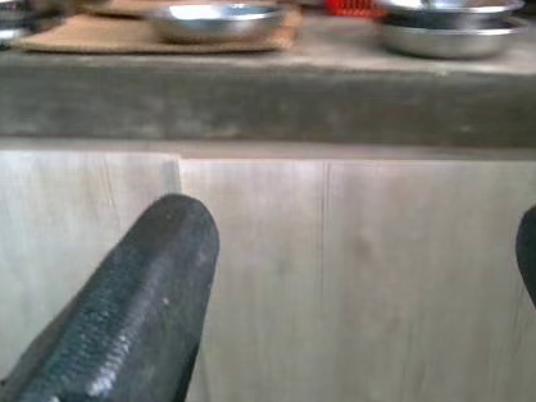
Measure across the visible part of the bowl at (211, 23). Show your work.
True size ≈ 13.3 cm
Endpoints: (152, 25), (282, 21)
Apparent size = √((282 - 152)² + (25 - 21)²) = 130 px
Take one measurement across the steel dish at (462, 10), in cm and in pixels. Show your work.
True size ≈ 13.9 cm
Endpoints: (376, 8), (510, 12)
Apparent size = √((510 - 376)² + (12 - 8)²) = 134 px
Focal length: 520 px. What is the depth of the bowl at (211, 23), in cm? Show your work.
Distance from the camera = focal length × true size / apparent size = 520 × 13.3 / 130 = 53.2 cm
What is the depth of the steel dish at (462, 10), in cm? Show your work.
Distance from the camera = focal length × true size / apparent size = 520 × 13.9 / 134 = 53.9 cm
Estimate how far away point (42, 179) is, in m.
0.553
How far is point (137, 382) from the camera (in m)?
0.061
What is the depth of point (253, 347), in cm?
65.1
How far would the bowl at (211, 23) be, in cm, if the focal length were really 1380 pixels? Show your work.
Distance from the camera = focal length × true size / apparent size = 1380 × 13.3 / 130 = 141.2 cm
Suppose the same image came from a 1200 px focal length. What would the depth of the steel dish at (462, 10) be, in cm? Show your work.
Distance from the camera = focal length × true size / apparent size = 1200 × 13.9 / 134 = 124.5 cm
